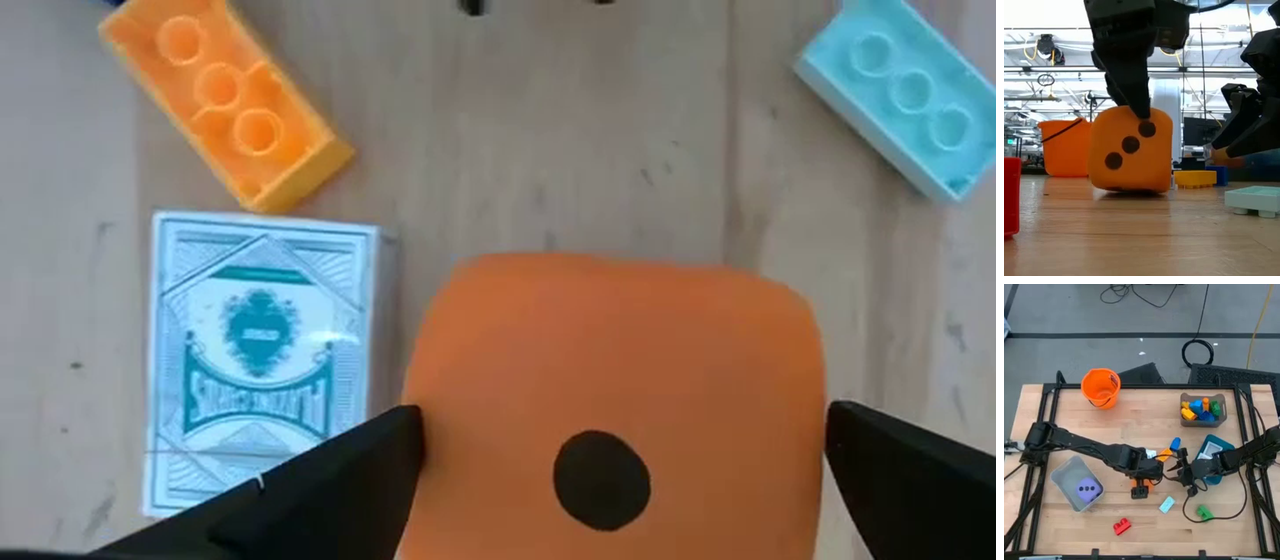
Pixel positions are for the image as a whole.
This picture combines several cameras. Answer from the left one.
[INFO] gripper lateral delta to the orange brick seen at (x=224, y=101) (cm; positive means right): -10.5
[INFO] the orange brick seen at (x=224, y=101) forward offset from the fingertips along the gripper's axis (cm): 7.0
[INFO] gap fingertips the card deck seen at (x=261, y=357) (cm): 11.2
